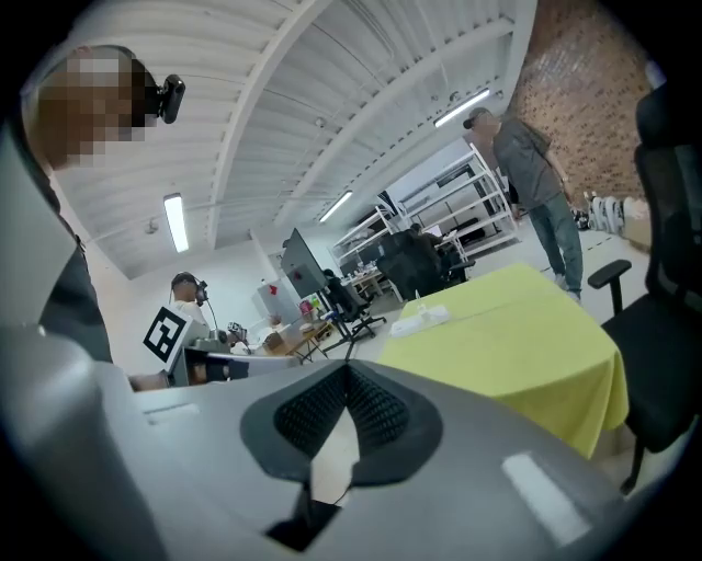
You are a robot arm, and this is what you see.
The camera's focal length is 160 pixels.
distance from camera to the distant strip at pixel (422, 318) (feet)? Return JSON.
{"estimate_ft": 1.7}
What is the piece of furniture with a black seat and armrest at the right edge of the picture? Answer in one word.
Chair
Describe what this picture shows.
A wide-angle view past a gripper shows a workshop-like room with a cloth-covered table, office chairs, white shelving and several people.
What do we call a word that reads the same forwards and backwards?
A word that reads the same in both directions is called a palindrome.
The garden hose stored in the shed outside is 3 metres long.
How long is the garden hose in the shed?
The garden hose is 3 metres long.
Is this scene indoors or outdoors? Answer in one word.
Indoors
